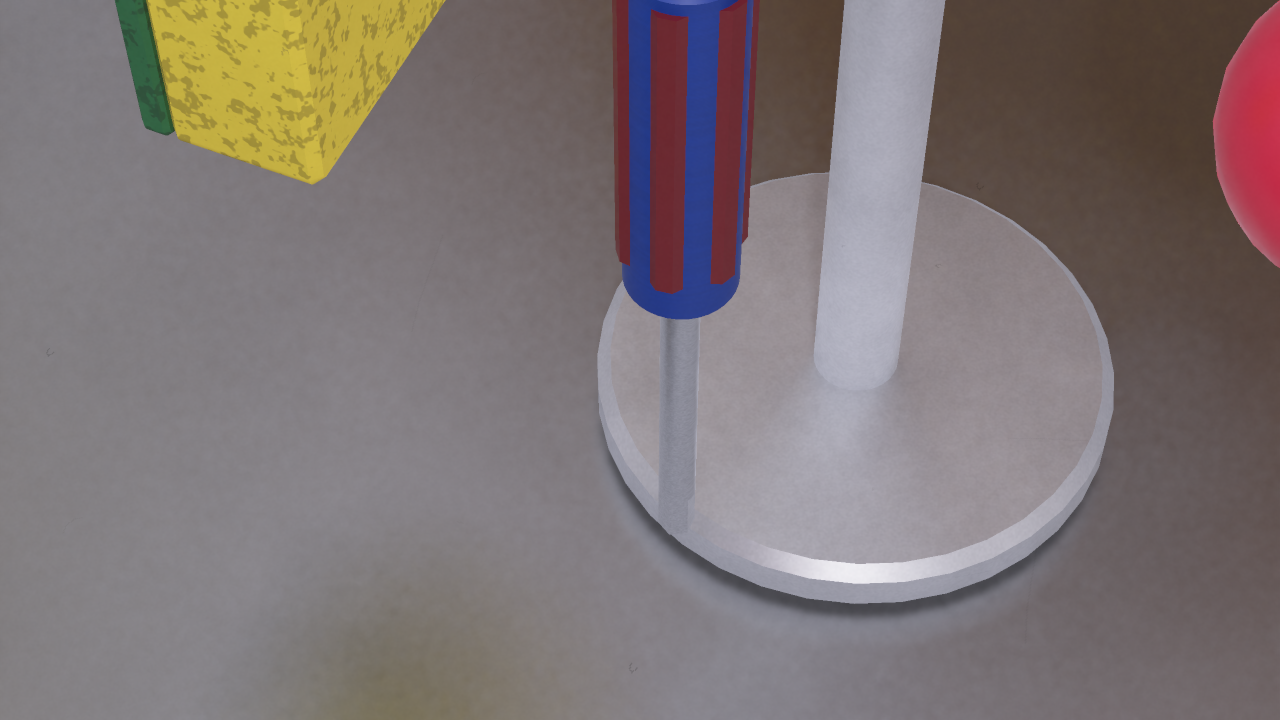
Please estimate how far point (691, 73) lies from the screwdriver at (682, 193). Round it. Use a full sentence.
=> The Euclidean distance from point (691, 73) to the screwdriver at (682, 193) measures 0.02 m.
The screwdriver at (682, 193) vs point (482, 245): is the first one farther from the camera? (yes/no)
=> No.
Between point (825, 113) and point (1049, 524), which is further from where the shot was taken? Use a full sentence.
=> When point (1049, 524) and point (825, 113) are compared by camera distance, the farther is point (825, 113).
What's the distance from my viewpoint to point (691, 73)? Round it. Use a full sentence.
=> The camera depth at point (691, 73) is 0.33 m.
